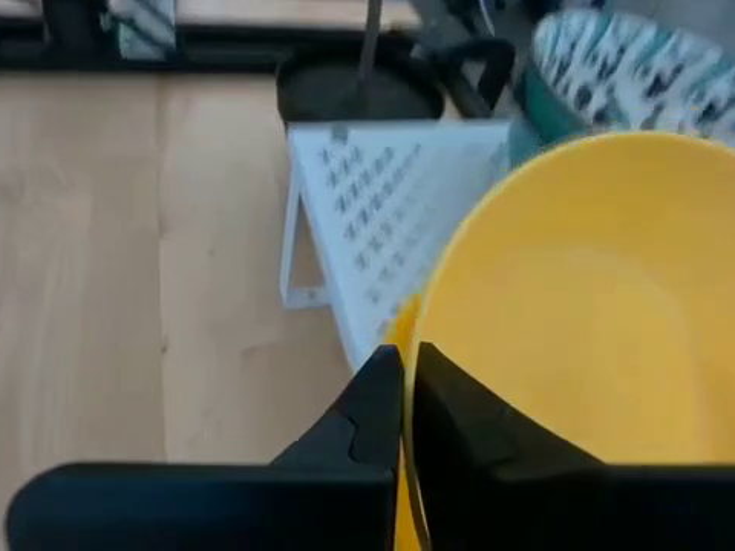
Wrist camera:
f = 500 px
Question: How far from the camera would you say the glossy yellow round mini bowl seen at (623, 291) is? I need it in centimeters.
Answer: 14.6 centimeters.

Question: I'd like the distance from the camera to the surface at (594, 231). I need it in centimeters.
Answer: 14.0 centimeters.

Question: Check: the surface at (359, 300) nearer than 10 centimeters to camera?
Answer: Nope.

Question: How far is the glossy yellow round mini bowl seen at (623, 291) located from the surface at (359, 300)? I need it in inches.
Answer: 3.5 inches.

